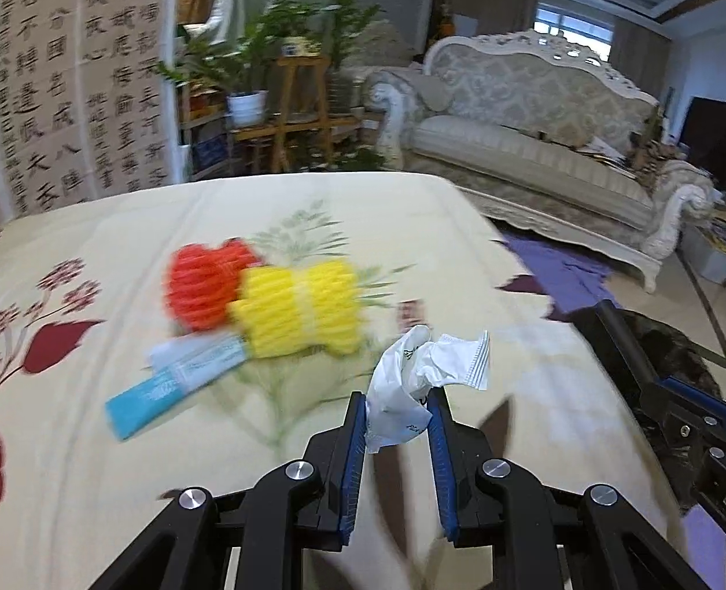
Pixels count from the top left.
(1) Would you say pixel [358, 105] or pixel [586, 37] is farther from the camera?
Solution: Pixel [586, 37] is farther.
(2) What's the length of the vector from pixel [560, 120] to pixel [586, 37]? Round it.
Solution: That's roughly 418 centimetres.
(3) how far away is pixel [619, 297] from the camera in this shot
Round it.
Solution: Somewhere near 135 centimetres.
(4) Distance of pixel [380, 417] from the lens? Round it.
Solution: That's 11 centimetres.
